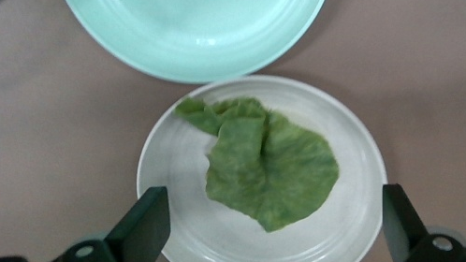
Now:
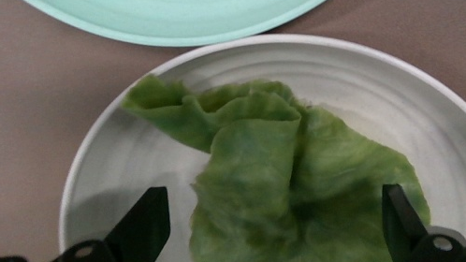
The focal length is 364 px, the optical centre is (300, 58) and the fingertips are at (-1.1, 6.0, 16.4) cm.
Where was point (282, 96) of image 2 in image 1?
[255, 105]
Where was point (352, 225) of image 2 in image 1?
[294, 173]
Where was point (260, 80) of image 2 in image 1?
[244, 97]
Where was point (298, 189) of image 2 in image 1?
[265, 154]
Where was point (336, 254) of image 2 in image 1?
[286, 189]
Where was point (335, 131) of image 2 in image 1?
[283, 123]
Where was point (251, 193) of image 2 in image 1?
[240, 156]
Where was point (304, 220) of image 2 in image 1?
[269, 171]
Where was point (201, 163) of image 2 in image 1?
[213, 141]
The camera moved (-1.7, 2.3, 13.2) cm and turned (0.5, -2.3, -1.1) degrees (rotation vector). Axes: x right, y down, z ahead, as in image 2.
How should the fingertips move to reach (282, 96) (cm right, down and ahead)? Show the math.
Same point in image 1: (255, 105)
Lens distortion: small, but the point shifts too little to triangulate reliably
Depth ≈ 14.7 cm
Right of the camera = (x - centre x) × depth / focal length = (282 - 300) × 14.7 / 364 = -0.7 cm
Down from the camera = (y - centre y) × depth / focal length = (96 - 58) × 14.7 / 364 = 1.5 cm
Offset = (right, down, depth) - fingertips = (-0.7, 1.5, 14.7) - (-1.1, 6.0, 16.4) = (0.4, -4.5, -1.7) cm
Would the fingertips close on that exact spot? no
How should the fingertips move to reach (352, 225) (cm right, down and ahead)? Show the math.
Same point in image 1: (294, 173)
Lens distortion: small
Without the rotation = (294, 173) rotated by (-0.5, 2.3, 1.1) degrees = (306, 177)
Parallax in y = 177 - 225 = -48 px
Pixels from centre = 177 - 58 = 119 px
Depth = (focal length × move down - pixels from centre × move ahead) / parallax = (364 × 2.3 - 119 × 13.2) / (-48) = (837.2 - 1570.8) / (-48) = -733.6 / (-48) = 15.3 cm
Right of the camera = (x - centre x) × depth / focal length = (352 - 300) × 15.3 / 364 = 2.2 cm
Down from the camera = (y - centre y) × depth / focal length = (225 - 58) × 15.3 / 364 = 7.0 cm
Offset = (right, down, depth) - fingertips = (2.2, 7.0, 15.3) - (-1.1, 6.0, 16.4) = (3.3, 1.0, -1.1) cm
Would the fingertips close on that exact spot? maybe
